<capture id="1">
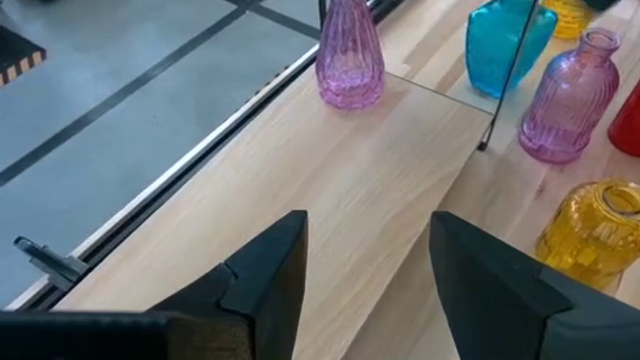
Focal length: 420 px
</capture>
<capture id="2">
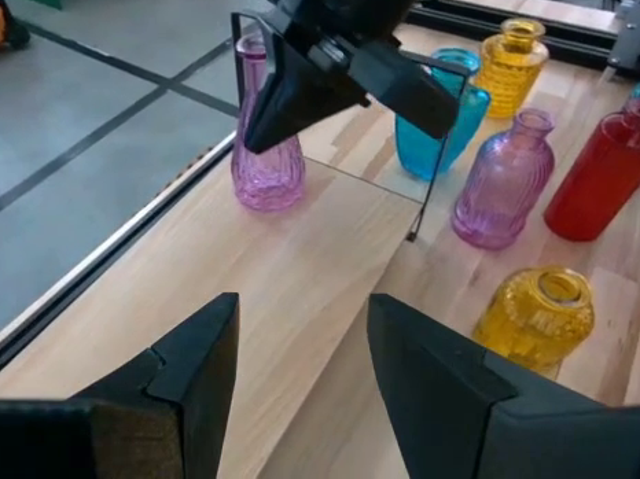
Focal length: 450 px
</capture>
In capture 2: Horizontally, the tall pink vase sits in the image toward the right.
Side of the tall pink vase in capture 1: right.
